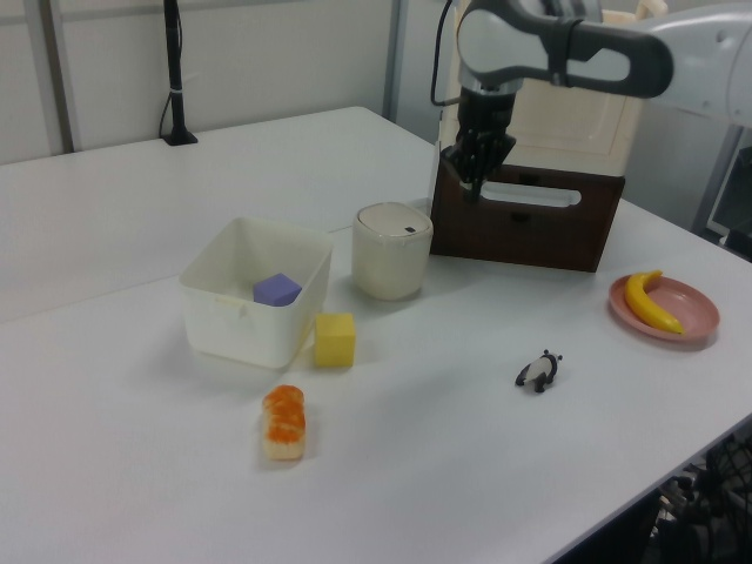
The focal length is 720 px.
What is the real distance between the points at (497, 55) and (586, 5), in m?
0.134
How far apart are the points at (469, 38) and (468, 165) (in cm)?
26.2
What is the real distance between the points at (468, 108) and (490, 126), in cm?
3.8
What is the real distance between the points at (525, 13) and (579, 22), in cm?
6.3
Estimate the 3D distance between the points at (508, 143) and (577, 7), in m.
0.263
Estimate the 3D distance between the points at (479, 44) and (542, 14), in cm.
7.3
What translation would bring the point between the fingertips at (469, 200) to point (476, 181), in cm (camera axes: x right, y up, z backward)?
0.8, 2.5, 2.0
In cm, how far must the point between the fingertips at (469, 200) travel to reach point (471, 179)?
5.0
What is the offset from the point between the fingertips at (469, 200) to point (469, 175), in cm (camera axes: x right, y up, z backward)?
-0.6, 3.1, 4.2
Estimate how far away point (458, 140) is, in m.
0.990
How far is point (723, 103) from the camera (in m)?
0.653
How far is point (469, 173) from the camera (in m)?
1.033
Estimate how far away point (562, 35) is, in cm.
71.2
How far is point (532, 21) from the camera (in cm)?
73.6
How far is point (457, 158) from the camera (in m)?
0.986
